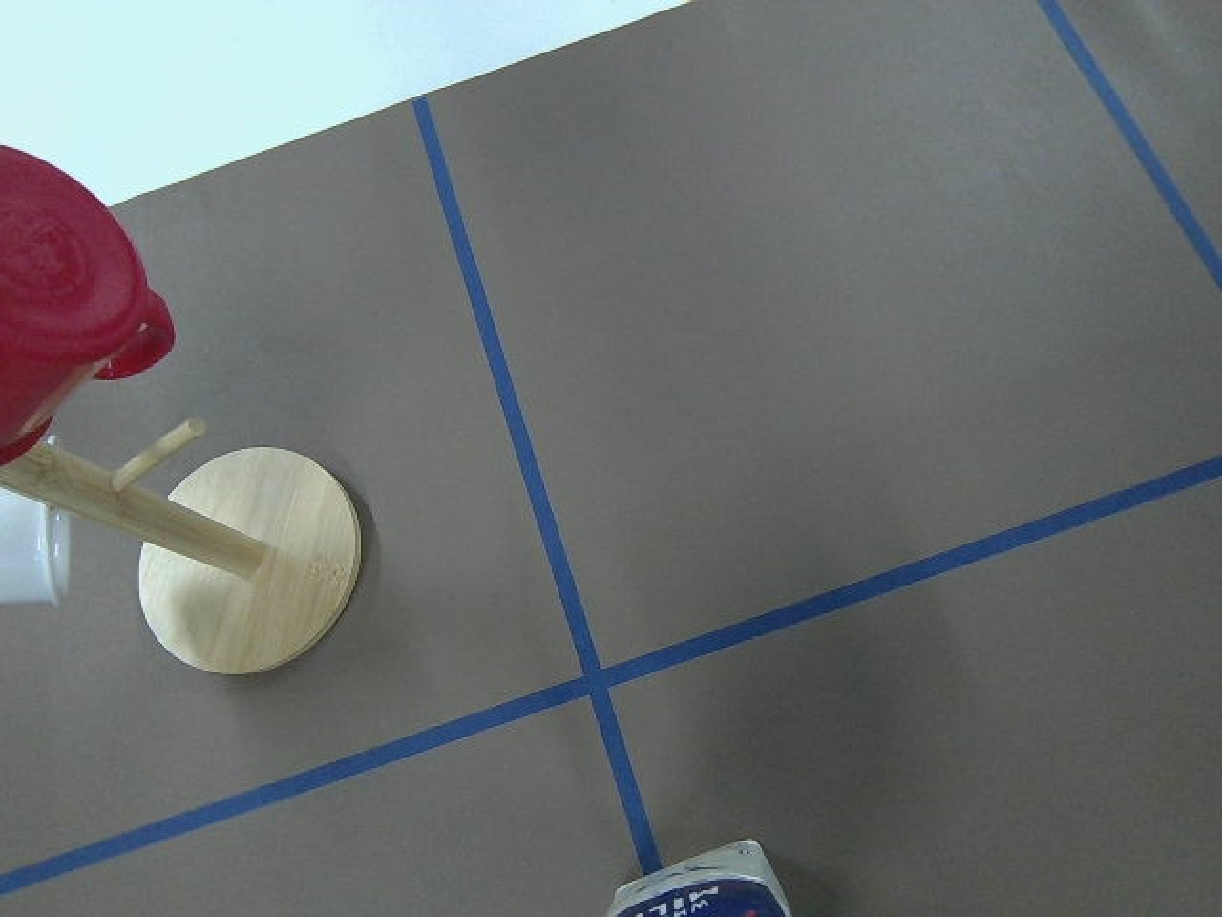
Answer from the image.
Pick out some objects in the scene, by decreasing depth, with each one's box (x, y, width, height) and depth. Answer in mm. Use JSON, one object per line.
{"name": "white mug", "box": [0, 487, 71, 119], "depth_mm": 368}
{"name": "red mug", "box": [0, 145, 174, 319], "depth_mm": 238}

